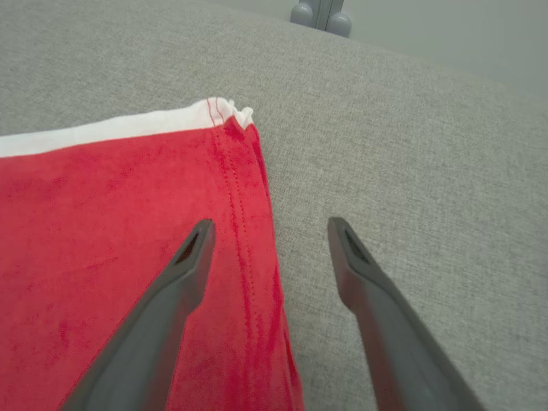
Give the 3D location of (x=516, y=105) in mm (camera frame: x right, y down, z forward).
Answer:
(185, -77, 217)

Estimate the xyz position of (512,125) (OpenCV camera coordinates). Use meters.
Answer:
(0.170, -0.057, 0.202)

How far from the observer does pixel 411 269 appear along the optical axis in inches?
5.50

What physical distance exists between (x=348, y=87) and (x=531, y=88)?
1.577ft

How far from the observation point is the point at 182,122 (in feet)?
0.534

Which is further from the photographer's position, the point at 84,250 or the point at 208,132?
the point at 208,132

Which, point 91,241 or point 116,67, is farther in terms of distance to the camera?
point 116,67

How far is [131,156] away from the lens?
149 millimetres

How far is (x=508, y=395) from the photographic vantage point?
0.120 m

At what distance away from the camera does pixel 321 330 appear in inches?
4.85

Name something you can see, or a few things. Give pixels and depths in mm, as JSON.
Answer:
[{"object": "red cloth", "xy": [38, 245], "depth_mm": 123}]

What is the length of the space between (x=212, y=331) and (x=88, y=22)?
250 mm

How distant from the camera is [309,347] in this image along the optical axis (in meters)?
0.120

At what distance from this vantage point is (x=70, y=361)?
10.6cm

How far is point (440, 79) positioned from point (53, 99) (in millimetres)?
275

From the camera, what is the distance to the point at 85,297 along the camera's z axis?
4.59 inches

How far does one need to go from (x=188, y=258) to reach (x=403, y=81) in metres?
0.208

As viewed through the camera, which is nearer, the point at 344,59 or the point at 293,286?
the point at 293,286
